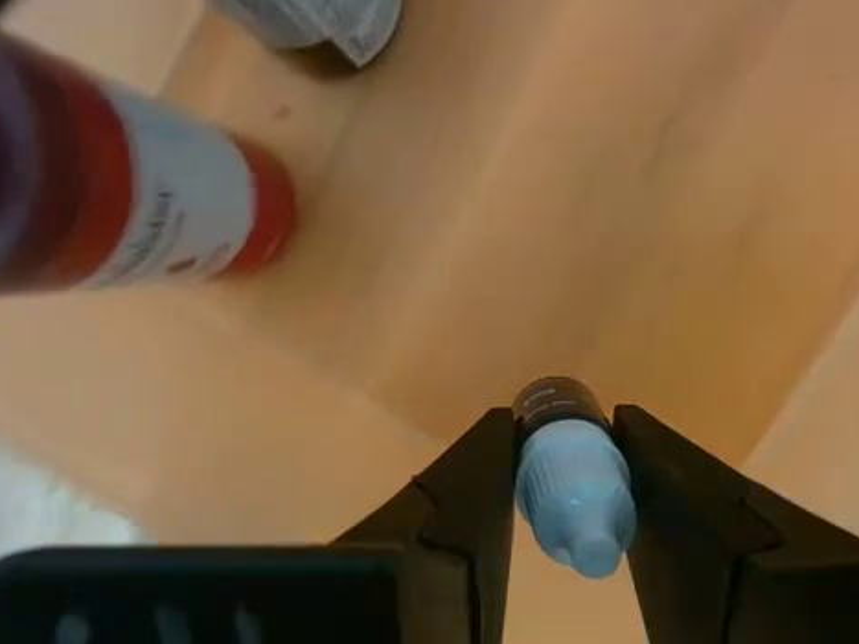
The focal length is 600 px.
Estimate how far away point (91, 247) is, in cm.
8.1
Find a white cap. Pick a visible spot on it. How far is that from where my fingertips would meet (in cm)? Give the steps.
Where the fingertips would meet: pixel (571, 437), depth ≈ 11.0 cm
White cap: pixel (574, 495), depth ≈ 8.0 cm
Ahead = object depth - fingertip depth = 8.0 - 11.0 = -3.0 cm
Right of the fingertips ≈ -0.2 cm
Down from the fingertips ≈ 0.3 cm
Total distance = √(ahead² + right² + down²) = √((-3.0)² + (-0.2)² + 0.3²) = 3.0 cm
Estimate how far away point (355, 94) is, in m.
0.140
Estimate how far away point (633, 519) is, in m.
0.083
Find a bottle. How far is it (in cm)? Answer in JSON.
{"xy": [92, 192], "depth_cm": 7.7}
